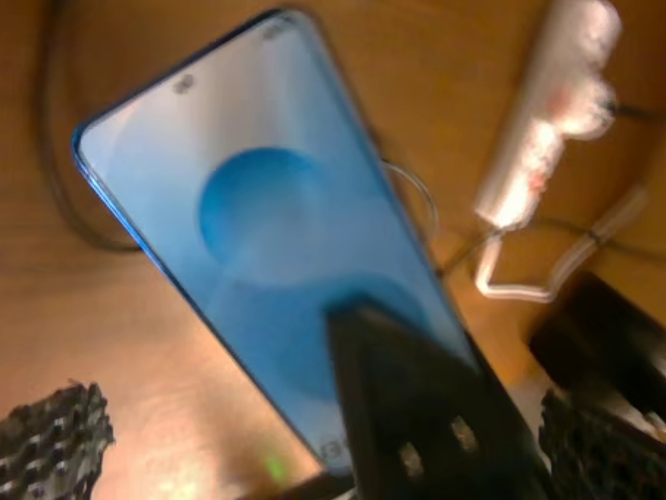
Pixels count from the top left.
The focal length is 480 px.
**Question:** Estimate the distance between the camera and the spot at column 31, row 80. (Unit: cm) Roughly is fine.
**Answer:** 21

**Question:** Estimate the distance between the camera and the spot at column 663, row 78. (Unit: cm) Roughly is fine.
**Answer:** 59

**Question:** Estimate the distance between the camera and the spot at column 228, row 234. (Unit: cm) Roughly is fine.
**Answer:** 14

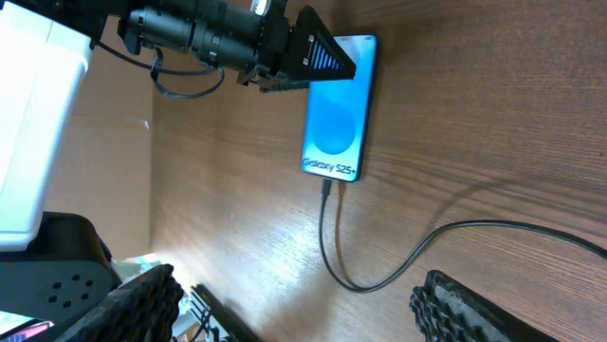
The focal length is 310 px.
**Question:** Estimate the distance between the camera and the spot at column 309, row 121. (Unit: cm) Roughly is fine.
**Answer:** 39

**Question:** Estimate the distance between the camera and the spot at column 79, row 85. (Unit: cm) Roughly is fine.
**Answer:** 23

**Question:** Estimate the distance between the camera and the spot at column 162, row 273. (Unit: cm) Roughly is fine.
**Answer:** 9

